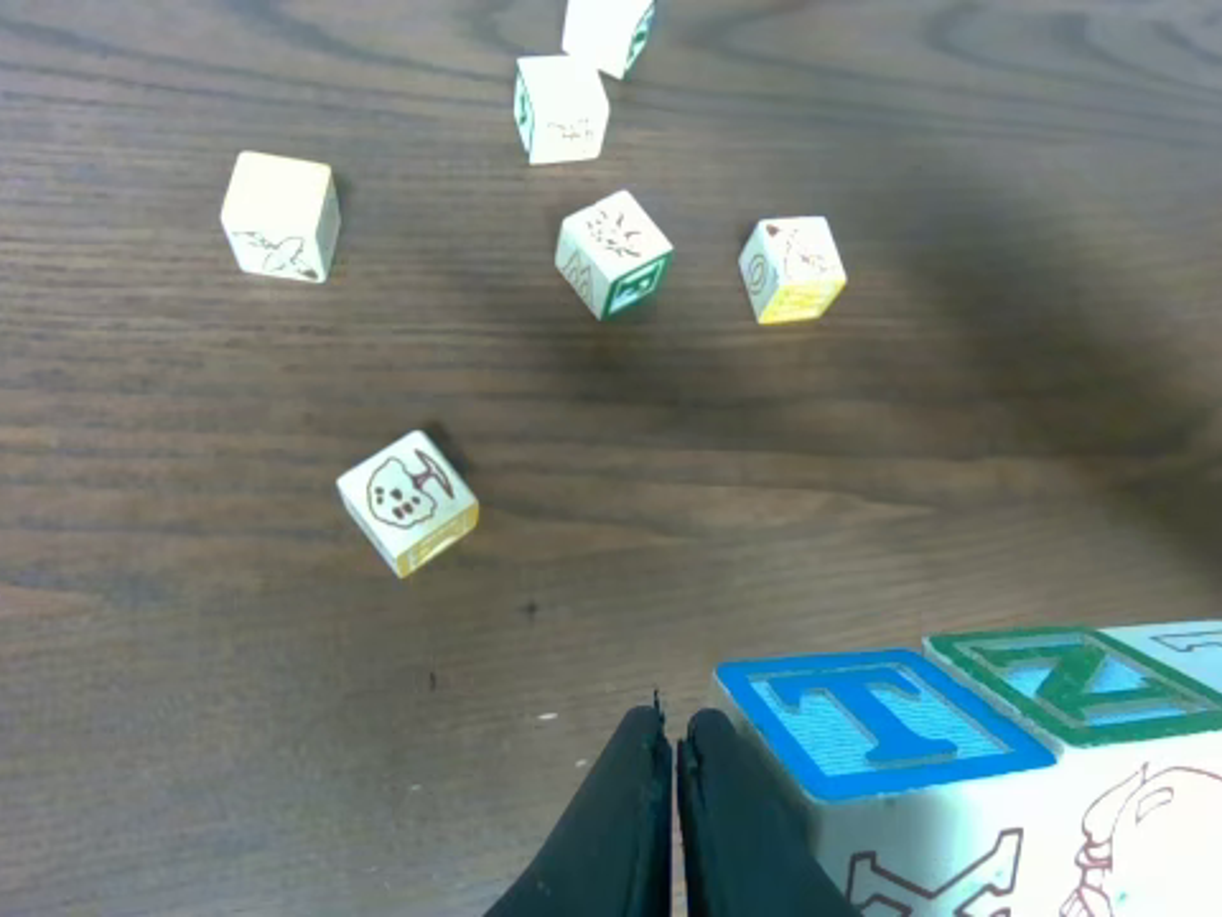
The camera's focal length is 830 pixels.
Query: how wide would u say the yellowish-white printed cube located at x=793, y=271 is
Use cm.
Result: 3.7 centimeters
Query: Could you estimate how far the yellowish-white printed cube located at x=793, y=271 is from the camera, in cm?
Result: 31.5 centimeters
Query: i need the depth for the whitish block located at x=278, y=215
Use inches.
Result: 10.7 inches
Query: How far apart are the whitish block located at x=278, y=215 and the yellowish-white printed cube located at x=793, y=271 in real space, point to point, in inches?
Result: 7.1 inches
